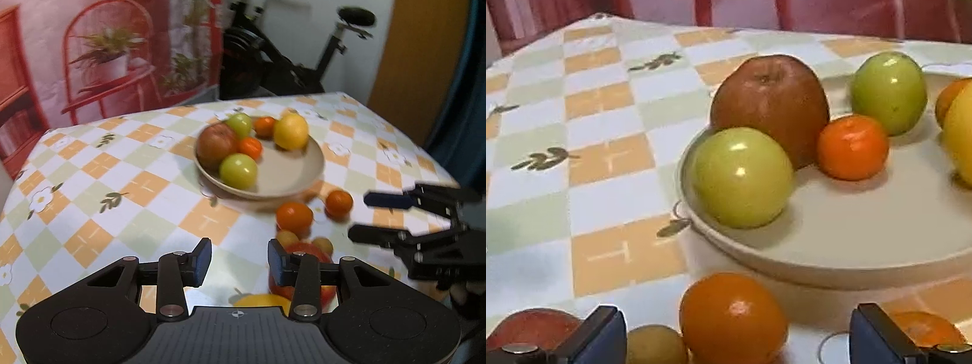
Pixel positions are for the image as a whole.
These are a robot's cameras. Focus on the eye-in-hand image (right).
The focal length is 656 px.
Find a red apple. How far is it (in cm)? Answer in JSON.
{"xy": [769, 105], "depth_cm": 32.8}
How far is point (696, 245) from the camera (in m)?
0.32
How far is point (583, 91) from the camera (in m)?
0.53
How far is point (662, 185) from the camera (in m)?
0.38
